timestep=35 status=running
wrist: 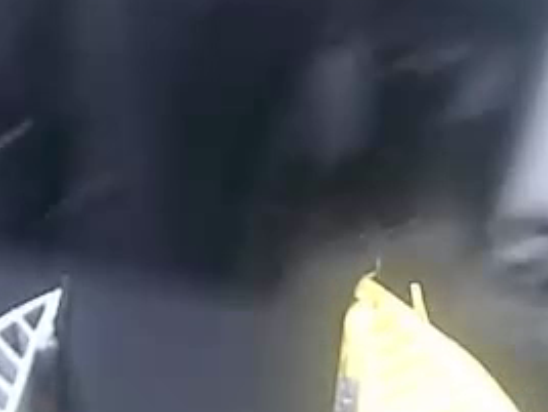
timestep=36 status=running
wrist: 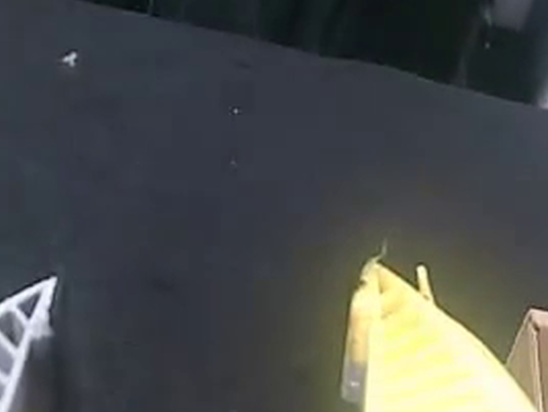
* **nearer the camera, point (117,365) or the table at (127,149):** point (117,365)
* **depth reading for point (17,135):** 406 mm
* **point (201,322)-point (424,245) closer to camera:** point (201,322)
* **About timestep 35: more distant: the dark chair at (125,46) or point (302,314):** the dark chair at (125,46)
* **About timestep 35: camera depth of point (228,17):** 658 mm
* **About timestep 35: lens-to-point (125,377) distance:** 492 mm
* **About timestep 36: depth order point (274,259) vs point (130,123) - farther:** point (130,123)
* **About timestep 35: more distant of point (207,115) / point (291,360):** point (207,115)
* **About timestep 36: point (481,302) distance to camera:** 372 mm
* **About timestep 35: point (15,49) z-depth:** 670 mm
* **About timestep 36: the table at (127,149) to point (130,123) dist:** 21 mm
